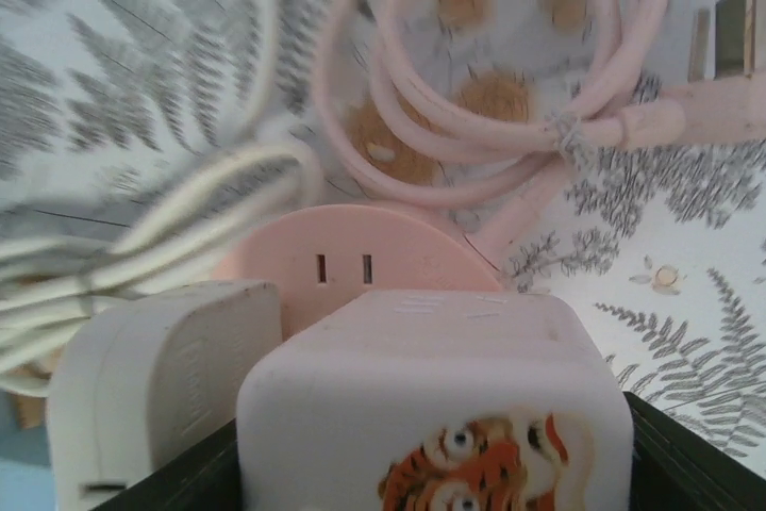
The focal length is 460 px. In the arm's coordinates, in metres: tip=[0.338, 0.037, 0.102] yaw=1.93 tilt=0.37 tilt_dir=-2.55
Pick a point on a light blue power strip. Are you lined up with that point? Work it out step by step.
Light blue power strip: at (21, 484)
Where the gripper would land: (474, 325)
Error right in the image ≈ -0.186 m
Error up in the image ≈ -0.063 m
Image right, in the arm's axes = (cos(yaw), sin(yaw)) = (cos(1.93), sin(1.93)) = (-0.352, 0.936)
Image up, in the arm's axes = (-sin(yaw), cos(yaw)) = (-0.936, -0.352)
Move = error right * image right + error up * image up = -0.186 * (-0.352, 0.936) + (-0.063) * (-0.936, -0.352) = (0.124, -0.152) m
New position = tip + move = (0.338, 0.037) + (0.124, -0.152) = (0.462, -0.115) m
Distance to move = sqrt(0.124^2 + (-0.152)^2) = 0.196 m
Lined up (within 0.02 m)? 0.196 >= 0.02, so no
